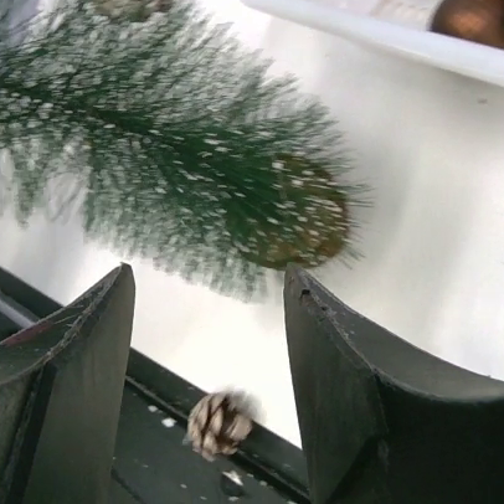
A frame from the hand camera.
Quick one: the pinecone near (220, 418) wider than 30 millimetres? yes
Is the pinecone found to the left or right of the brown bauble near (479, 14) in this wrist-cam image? left
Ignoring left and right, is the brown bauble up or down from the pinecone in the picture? up
